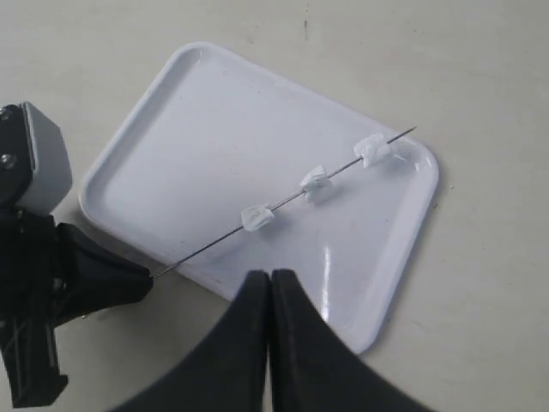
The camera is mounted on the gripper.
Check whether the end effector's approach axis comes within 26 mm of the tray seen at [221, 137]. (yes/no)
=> no
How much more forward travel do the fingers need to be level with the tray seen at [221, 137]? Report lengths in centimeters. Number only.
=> 27.0
